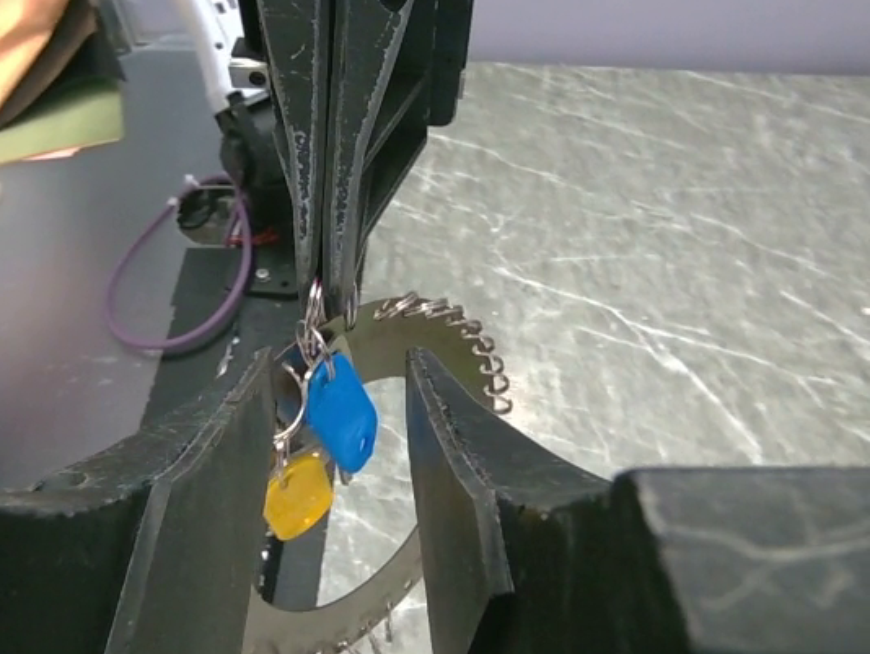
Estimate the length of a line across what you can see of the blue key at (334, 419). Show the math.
Actual span ~ 1.8 cm
Endpoints: (313, 431), (368, 400)
Span in the image = sqrt((368 - 313)**2 + (431 - 400)**2) = 63 px
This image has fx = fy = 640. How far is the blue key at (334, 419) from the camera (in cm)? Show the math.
Distance = focal length * actual span / span in the image = 640 * 1.8 / 63 = 18.3 cm
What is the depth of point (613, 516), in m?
0.035
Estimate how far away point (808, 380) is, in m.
0.501
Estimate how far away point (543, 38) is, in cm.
75.9
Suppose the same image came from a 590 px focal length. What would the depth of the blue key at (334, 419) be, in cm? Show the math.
Distance = focal length * actual span / span in the image = 590 * 1.8 / 63 = 16.9 cm
